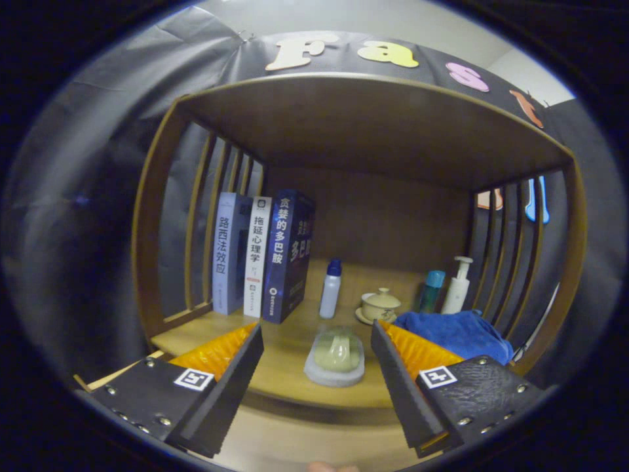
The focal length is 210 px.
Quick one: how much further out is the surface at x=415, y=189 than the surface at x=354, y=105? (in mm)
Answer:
265mm
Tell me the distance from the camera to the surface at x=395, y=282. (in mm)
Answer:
487mm
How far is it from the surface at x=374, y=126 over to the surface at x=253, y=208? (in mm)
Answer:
256mm
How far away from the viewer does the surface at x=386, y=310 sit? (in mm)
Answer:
374mm
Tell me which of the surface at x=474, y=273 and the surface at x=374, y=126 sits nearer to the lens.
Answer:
The surface at x=374, y=126
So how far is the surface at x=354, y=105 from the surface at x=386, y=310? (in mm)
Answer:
393mm
